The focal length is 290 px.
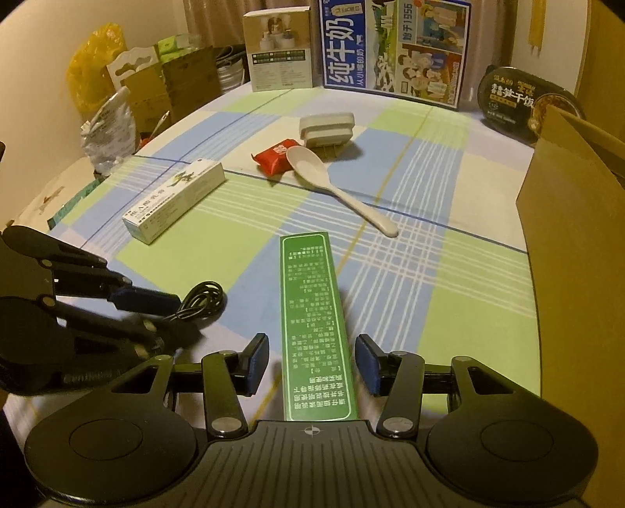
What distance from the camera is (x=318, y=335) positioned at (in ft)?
0.38

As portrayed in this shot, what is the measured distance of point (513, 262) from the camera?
22.4 centimetres

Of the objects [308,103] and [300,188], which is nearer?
[300,188]

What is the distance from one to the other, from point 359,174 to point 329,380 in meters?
0.26

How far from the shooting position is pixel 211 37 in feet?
4.33

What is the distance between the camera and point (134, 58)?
3.138 feet

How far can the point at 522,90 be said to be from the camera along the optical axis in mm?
324

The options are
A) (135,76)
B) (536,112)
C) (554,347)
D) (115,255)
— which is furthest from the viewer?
(135,76)

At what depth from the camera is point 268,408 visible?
0.16 metres

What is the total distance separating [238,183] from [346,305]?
0.664 feet

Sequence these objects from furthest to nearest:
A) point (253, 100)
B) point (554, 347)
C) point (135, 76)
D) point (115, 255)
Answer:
point (135, 76) → point (253, 100) → point (115, 255) → point (554, 347)

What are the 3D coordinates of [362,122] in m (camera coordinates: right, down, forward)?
(0.078, -0.228, 0.407)

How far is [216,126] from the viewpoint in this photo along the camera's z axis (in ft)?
1.44

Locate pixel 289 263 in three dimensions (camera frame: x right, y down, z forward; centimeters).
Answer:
(-1.1, -0.3, 14.4)

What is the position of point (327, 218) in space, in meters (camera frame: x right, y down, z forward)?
(0.014, -0.048, 0.272)

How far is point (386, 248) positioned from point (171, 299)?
0.18 meters

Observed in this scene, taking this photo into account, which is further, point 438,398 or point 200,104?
point 200,104

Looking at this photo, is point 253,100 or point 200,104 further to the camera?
point 200,104

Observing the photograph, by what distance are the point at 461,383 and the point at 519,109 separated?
51.4 centimetres

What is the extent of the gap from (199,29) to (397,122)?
176.9 cm

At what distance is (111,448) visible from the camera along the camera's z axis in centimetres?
4.0

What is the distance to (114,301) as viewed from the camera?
152mm

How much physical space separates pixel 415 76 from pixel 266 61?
0.977 feet
